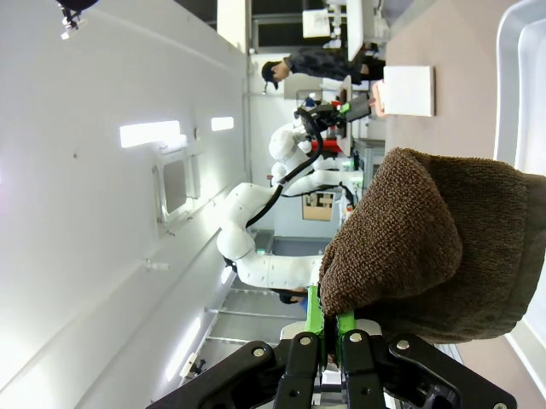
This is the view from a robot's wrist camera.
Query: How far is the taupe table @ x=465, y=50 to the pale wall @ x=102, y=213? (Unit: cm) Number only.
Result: 222.8
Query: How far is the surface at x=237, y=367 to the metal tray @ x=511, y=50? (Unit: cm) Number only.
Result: 40.9
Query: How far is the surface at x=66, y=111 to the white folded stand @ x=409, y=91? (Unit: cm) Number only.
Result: 185.9
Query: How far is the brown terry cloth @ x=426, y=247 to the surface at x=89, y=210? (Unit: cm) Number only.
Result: 214.9
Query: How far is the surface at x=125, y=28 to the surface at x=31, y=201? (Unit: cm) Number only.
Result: 160.0
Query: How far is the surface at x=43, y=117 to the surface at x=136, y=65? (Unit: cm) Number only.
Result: 117.8
